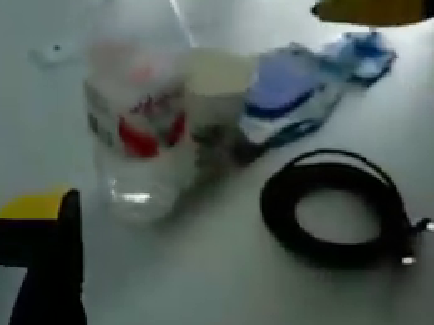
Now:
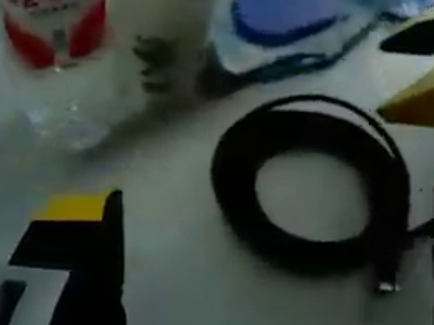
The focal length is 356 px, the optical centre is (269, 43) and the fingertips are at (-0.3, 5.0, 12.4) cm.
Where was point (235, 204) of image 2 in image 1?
[288, 232]
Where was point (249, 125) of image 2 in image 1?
[279, 179]
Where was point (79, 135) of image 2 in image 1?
[159, 205]
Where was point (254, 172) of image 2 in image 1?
[293, 209]
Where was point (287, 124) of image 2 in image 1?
[307, 174]
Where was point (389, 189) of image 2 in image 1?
[389, 206]
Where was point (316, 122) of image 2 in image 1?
[328, 170]
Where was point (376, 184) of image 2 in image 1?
[379, 204]
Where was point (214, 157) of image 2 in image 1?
[261, 205]
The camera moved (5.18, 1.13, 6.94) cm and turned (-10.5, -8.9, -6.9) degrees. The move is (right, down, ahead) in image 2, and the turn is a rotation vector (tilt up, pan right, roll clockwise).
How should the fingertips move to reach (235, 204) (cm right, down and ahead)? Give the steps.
Same point in image 1: (288, 232)
Lens distortion: significant, but it mostly cancels in the depth
With the camera's turn undone = (288, 232) rotated by (10.5, 8.9, 6.9) degrees = (323, 161)
Parallax in x = 323 - 235 = 88 px
Pixels from centre = 323 - 269 = 54 px
Depth = (focal length × move right - pixels from centre × move ahead) / parallax = (356 × 5.18 - 54 × 6.94) / 88 = (1844.08 - 374.76) / 88 = 1469.32 / 88 = 16.7 cm
Right of the camera ≈ -1.7 cm
Down from the camera ≈ 8.2 cm
Offset = (right, down, depth) - fingertips = (-1.7, 8.2, 16.7) - (-0.3, 5.0, 12.4) = (-1.4, 3.2, 4.3) cm
Between the fingers? no
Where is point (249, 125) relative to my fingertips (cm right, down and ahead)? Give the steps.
Same point in image 1: (279, 179)
Lens distortion: small
With the camera's turn undone = (279, 179) rotated by (10.5, 8.9, 6.9) degrees = (321, 113)
Parallax in x = 321 - 249 = 72 px
Pixels from centre = 321 - 269 = 52 px
Depth = (focal length × move right - pixels from centre × move ahead) / parallax = (356 × 5.18 - 52 × 6.94) / 72 = (1844.08 - 360.88) / 72 = 1483.2 / 72 = 20.6 cm
Right of the camera ≈ -1.2 cm
Down from the camera ≈ 4.9 cm
Offset = (right, down, depth) - fingertips = (-1.2, 4.9, 20.6) - (-0.3, 5.0, 12.4) = (-0.9, -0.1, 8.2) cm
Between the fingers? no
